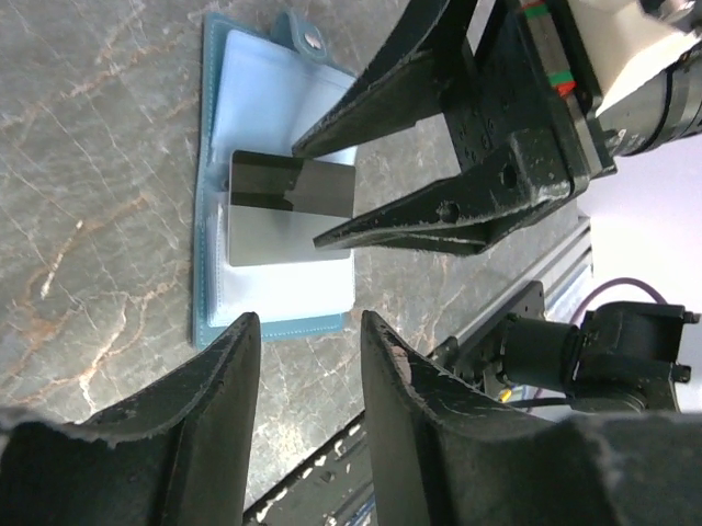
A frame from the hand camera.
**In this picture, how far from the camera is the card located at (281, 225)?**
23.8 centimetres.

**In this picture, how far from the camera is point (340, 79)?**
26.9 centimetres.

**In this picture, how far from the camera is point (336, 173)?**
26.7 centimetres.

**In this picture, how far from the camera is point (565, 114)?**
14.4 centimetres.

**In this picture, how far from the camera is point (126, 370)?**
19.7 centimetres.

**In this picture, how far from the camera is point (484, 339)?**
43.3 centimetres.

